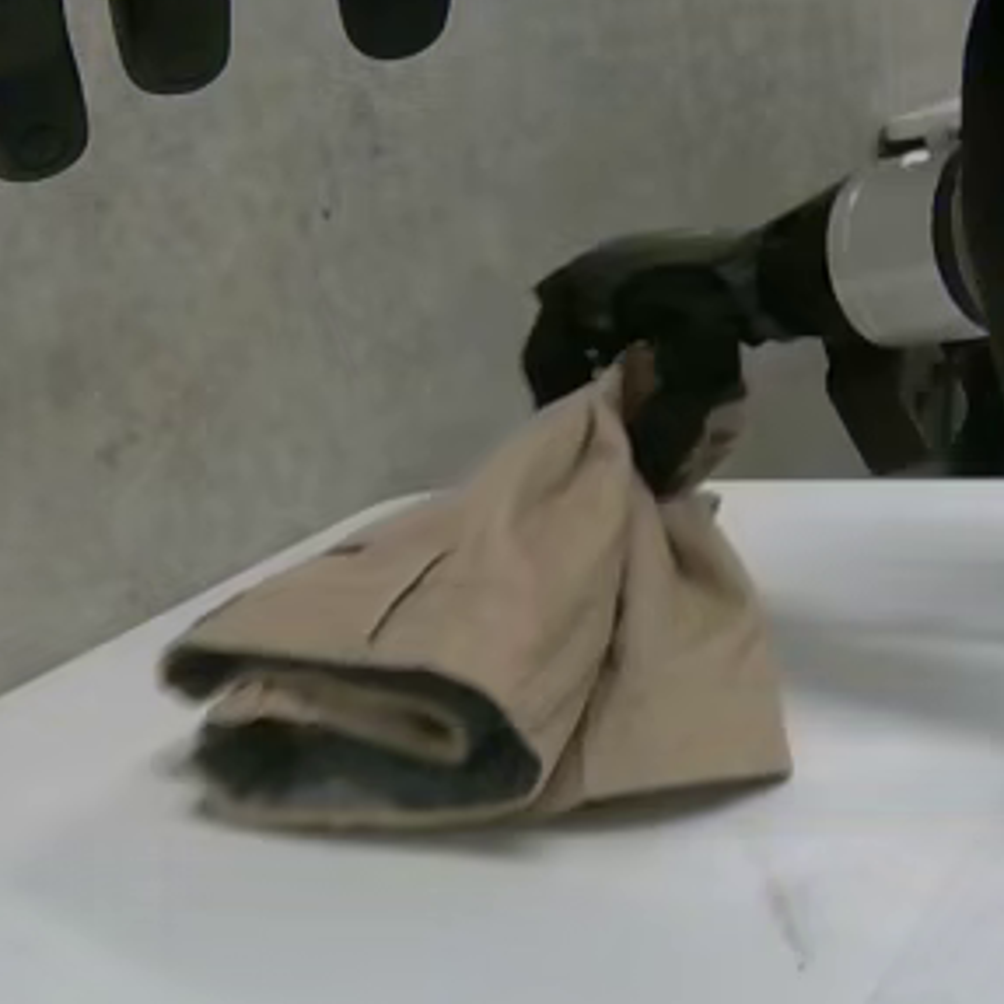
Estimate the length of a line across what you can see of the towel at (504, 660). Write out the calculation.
Physical size ≈ 24.0 cm
Edge pixels: (207, 796), (732, 557)
Apparent size = √((732 − 207)² + (796 − 557)²) = 577 px
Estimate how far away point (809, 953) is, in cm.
39.3
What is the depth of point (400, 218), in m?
1.020
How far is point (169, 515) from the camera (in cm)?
86.8
